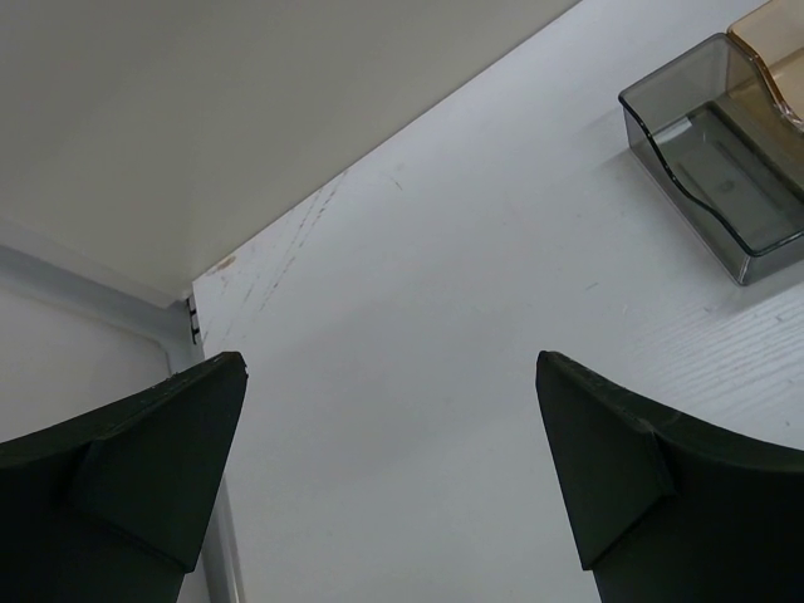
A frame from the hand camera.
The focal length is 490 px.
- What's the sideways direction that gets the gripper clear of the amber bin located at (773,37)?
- Left.
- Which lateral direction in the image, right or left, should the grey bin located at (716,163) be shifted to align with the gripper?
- Left.
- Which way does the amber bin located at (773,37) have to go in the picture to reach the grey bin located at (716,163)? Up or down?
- Down.
